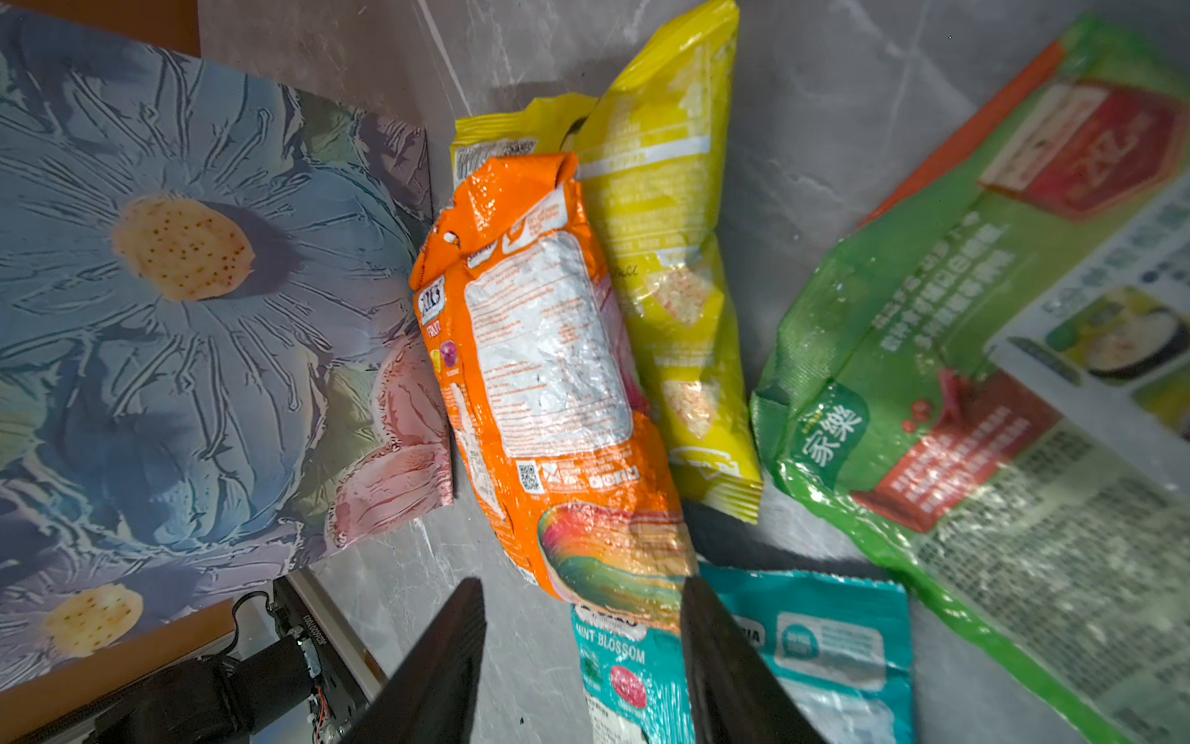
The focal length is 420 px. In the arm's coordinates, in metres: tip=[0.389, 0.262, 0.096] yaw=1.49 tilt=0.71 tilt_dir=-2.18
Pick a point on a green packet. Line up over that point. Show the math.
Green packet: at (973, 396)
Spot straight below the gripper: (668, 524)
Error right in the picture ~ 0.070 m
Error up in the picture ~ 0.042 m
Picture right, in the arm's axes = (cos(yaw), sin(yaw)) = (cos(1.49), sin(1.49)) = (0.081, 0.997)
Picture up, in the arm's axes = (-sin(yaw), cos(yaw)) = (-0.997, 0.081)
Move = error right * picture right + error up * picture up = 0.070 * (0.081, 0.997) + 0.042 * (-0.997, 0.081) = (-0.036, 0.073) m
Target = tip + move = (0.389, 0.262) + (-0.036, 0.073) = (0.353, 0.335) m
Length of the move = sqrt((-0.036)**2 + 0.073**2) = 0.081 m
Lined up already (within 0.02 m)? 0.081 >= 0.02, so no
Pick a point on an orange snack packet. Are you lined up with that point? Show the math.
Orange snack packet: at (518, 311)
Spot straight below the gripper: (668, 524)
Error right in the picture ~ -0.045 m
Error up in the picture ~ 0.062 m
Picture right, in the arm's axes = (cos(yaw), sin(yaw)) = (cos(1.49), sin(1.49)) = (0.081, 0.997)
Picture up, in the arm's axes = (-sin(yaw), cos(yaw)) = (-0.997, 0.081)
Move = error right * picture right + error up * picture up = -0.045 * (0.081, 0.997) + 0.062 * (-0.997, 0.081) = (-0.065, -0.040) m
Target = tip + move = (0.389, 0.262) + (-0.065, -0.040) = (0.324, 0.222) m
Length of the move = sqrt((-0.065)**2 + (-0.040)**2) = 0.076 m
Lined up (within 0.02 m)? 0.076 >= 0.02, so no
